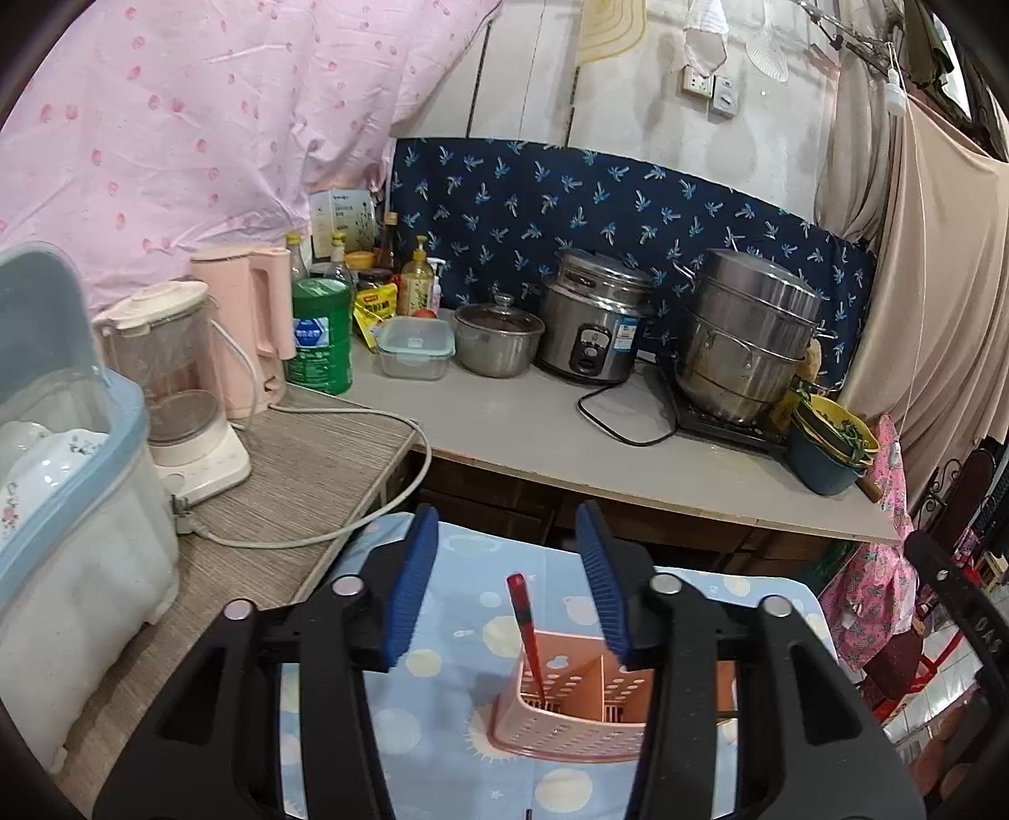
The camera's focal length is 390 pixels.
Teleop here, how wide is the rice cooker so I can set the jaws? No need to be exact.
9 in

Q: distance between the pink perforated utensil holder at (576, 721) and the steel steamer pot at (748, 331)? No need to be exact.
27 in

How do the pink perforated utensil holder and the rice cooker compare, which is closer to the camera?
the pink perforated utensil holder

